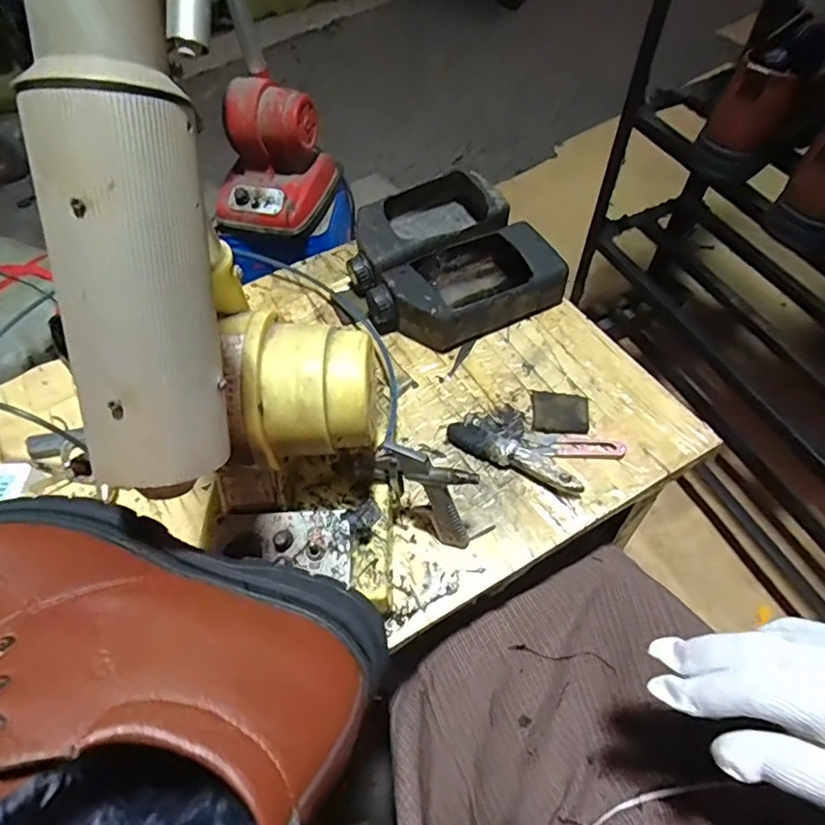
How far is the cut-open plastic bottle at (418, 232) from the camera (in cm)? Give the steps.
Edges: (347, 267), (501, 193)
True span ≈ 22.9 cm
Apparent span = √((501 - 347)² + (267 - 193)²) = 171 px
Focal length ≈ 540 px
Distance from the camera = focal length · true span / apparent span = 540 · 22.9 / 171 = 72.3 cm
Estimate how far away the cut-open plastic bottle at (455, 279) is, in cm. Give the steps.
Edges: (375, 326), (561, 257)
True span ≈ 24.4 cm
Apparent span = √((561 - 375)² + (326 - 257)²) = 198 px
Distance from the camera = focal length · true span / apparent span = 540 · 24.4 / 198 = 66.5 cm
